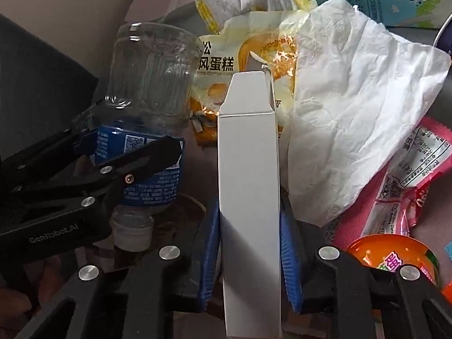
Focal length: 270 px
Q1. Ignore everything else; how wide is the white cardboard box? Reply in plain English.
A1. The real-world width of the white cardboard box is close to 0.024 m.

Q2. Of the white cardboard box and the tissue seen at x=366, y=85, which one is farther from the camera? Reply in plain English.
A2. Of the tissue seen at x=366, y=85 and the white cardboard box, the one sitting further away is the tissue.

